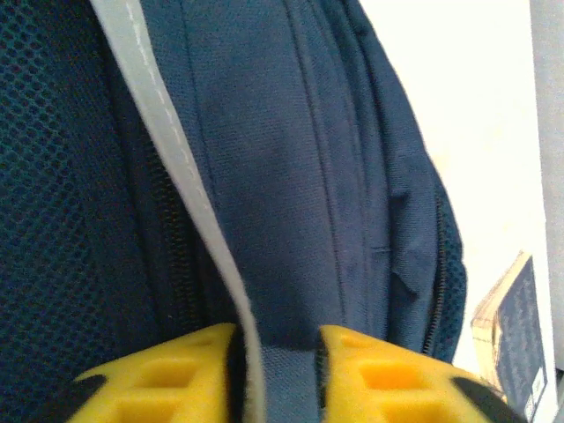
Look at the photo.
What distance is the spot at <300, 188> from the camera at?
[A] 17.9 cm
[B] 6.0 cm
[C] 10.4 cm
C

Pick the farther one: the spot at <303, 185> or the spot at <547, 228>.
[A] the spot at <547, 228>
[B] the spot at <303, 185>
A

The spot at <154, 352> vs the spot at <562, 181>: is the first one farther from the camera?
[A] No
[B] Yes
A

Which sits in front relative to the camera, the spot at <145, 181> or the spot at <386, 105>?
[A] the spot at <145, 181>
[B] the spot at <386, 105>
A

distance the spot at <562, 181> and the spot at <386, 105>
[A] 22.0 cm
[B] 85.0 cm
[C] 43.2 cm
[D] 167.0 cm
C

